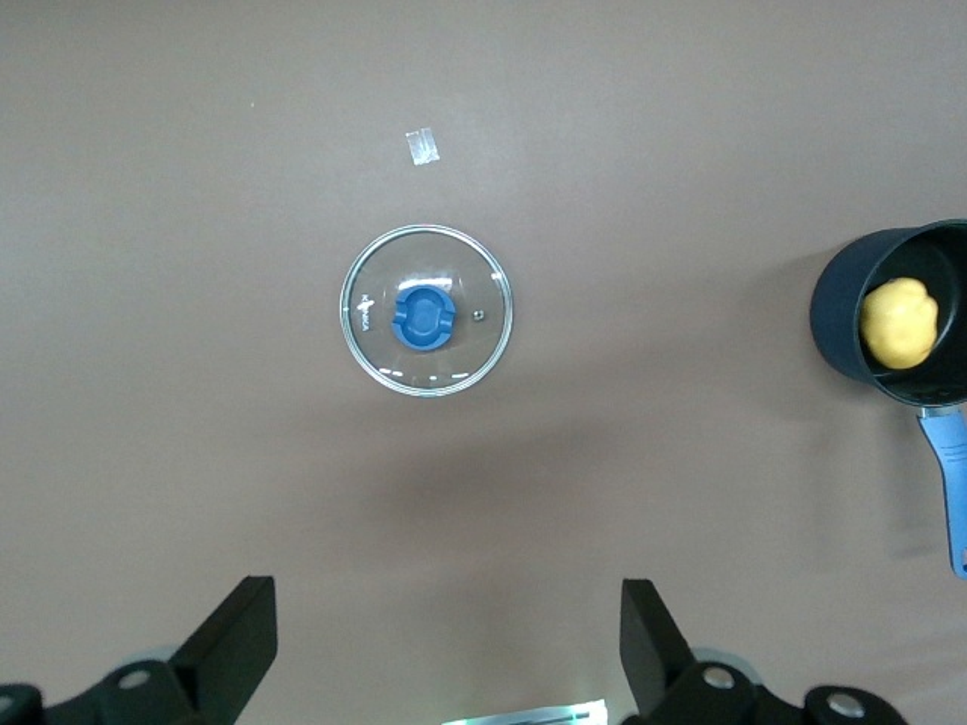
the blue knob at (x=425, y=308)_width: 5.1 cm.
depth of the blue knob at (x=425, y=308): 53.1 cm.
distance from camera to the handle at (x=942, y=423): 55.4 cm.
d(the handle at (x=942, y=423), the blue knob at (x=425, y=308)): 50.2 cm.
